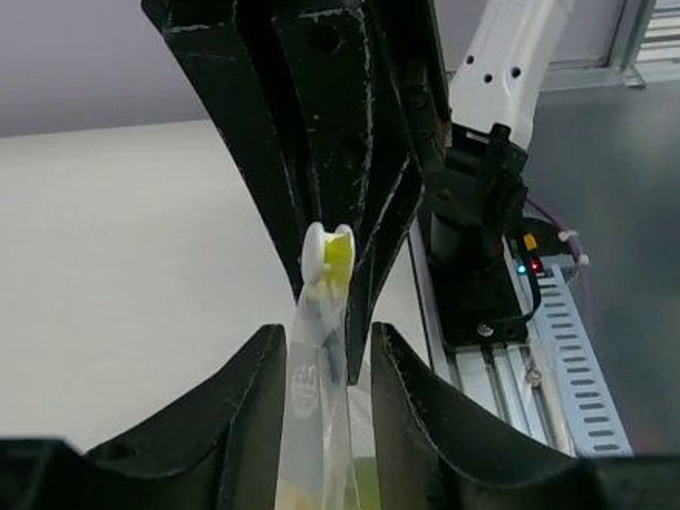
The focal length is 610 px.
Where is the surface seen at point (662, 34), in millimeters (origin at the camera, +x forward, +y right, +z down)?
(808, 426, -291)

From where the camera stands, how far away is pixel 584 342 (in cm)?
49.8

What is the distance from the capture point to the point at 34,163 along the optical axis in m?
0.701

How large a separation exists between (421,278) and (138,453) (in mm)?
488

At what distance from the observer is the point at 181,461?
67mm

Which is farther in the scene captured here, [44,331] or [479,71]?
[44,331]

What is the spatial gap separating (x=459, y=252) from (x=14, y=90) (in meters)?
0.592

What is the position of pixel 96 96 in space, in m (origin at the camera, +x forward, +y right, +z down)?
(0.753, -0.308, -0.200)

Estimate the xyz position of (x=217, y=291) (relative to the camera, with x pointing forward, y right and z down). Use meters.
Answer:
(0.553, -0.113, 0.034)

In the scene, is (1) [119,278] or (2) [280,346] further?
(1) [119,278]

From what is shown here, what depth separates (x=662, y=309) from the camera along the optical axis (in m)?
0.517

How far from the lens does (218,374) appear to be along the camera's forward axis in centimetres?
10.7

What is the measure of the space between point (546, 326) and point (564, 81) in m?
0.382

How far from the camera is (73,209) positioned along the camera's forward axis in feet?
2.102

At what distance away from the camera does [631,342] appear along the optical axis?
0.497 m

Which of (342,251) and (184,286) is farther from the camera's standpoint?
(184,286)

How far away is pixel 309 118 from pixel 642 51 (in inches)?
30.33

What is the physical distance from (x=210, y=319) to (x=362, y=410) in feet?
0.529

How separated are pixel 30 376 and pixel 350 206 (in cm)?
43.4

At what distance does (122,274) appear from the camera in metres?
0.573

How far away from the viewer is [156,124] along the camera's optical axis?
786 millimetres

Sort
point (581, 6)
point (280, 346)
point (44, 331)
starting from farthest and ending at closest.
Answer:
point (581, 6), point (44, 331), point (280, 346)

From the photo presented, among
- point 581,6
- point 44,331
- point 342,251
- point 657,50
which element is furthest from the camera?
point 657,50
